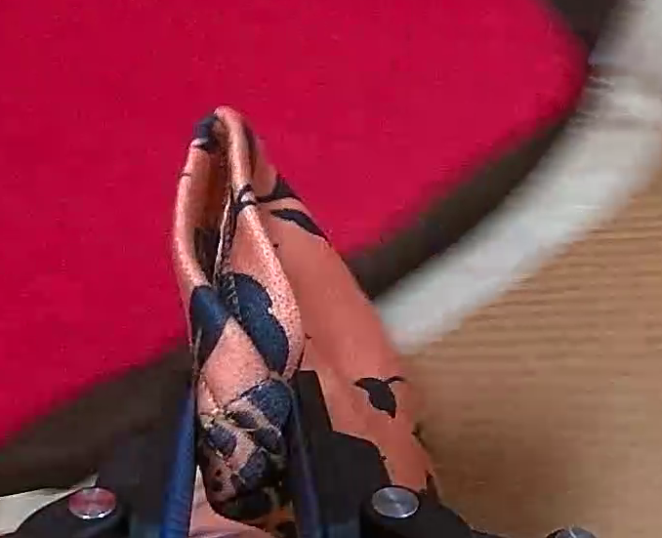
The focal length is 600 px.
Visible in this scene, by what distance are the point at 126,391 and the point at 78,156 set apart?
161 millimetres

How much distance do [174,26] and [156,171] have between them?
0.330 feet

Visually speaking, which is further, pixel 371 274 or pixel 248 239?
pixel 371 274

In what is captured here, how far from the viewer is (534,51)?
40.2 cm

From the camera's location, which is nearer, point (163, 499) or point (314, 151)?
point (163, 499)

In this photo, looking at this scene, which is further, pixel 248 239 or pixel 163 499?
pixel 248 239

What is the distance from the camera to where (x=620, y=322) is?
0.27 meters

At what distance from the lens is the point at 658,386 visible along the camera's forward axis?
0.782 feet

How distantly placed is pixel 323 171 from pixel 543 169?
148 mm

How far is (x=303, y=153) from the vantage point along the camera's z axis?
0.38 meters

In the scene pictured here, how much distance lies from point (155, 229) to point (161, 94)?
9.0 cm

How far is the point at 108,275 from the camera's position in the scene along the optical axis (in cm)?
37.5

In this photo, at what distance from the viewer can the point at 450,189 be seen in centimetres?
39.4

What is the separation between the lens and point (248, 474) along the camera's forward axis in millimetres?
109

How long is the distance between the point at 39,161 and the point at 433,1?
29.7cm

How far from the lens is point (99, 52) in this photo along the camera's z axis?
1.201 feet

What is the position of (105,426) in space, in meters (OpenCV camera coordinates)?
(-0.150, 0.110, 0.381)

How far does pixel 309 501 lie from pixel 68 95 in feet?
1.18

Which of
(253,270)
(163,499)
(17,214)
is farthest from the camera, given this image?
(17,214)

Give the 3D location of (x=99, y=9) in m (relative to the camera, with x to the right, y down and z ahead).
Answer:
(-0.156, -0.179, 0.365)

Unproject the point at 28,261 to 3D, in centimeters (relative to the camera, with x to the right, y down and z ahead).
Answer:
(-20.2, -0.3, 36.8)

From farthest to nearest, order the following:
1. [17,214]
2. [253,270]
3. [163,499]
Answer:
[17,214] → [253,270] → [163,499]

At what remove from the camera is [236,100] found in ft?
1.23
